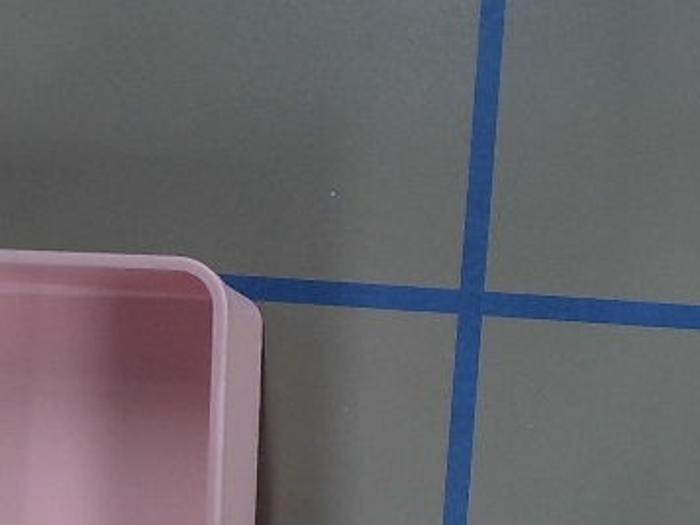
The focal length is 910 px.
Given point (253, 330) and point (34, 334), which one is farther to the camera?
point (34, 334)

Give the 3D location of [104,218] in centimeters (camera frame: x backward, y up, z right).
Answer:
(-39.1, 1.8, -10.2)

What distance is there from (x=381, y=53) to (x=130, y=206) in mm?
123

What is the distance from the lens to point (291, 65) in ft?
1.272

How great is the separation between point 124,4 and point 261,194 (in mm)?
98

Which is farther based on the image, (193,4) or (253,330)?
(193,4)

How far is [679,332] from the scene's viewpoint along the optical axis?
1.199ft

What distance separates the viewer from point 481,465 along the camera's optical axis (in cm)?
37.0

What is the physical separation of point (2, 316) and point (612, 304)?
254 millimetres

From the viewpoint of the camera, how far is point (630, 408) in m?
0.366

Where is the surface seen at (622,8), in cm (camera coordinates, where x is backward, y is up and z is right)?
(-37.5, 10.5, 11.3)

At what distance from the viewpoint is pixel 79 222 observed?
1.287 feet

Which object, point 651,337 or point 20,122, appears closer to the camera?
point 651,337

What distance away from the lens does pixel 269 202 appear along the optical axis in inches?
15.16

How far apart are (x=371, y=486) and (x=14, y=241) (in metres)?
0.181

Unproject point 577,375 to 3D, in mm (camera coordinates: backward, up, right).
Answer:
(-368, -47, 94)

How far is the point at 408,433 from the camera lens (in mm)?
374

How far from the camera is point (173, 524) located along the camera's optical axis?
37.8 centimetres

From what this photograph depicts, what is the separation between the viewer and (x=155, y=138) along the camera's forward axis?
391mm

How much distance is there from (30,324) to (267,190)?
0.372ft

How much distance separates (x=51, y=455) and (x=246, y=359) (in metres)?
0.108
